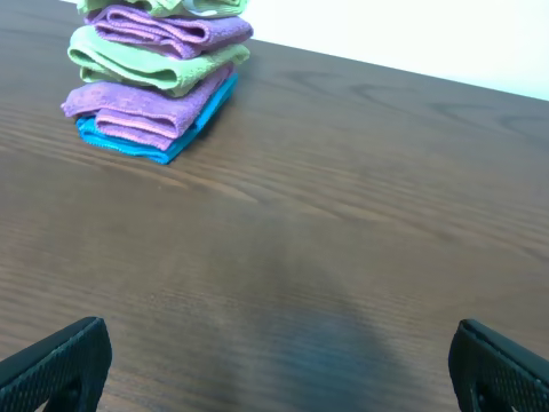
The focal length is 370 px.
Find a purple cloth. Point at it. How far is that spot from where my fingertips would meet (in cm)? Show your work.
Where the fingertips would meet: pixel (274, 337), depth ≈ 9.5 cm
Purple cloth: pixel (174, 36), depth ≈ 31.3 cm
Forward = object depth − fingertip depth = 31.3 − 9.5 = 21.8 cm
Right of the fingertips ≈ -8.7 cm
Down from the fingertips ≈ -17.8 cm
Total distance = √(forward² + right² + down²) = √(21.8² + (-8.7)² + (-17.8)²) = 29.5 cm
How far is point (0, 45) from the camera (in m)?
0.453
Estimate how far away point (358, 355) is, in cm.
24.0
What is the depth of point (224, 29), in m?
0.334
